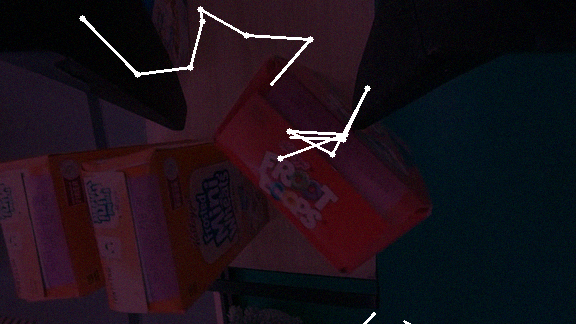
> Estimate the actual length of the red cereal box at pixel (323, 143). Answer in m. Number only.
0.074
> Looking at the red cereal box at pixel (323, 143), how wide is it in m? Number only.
0.041
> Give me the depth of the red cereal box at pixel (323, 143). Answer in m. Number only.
0.101
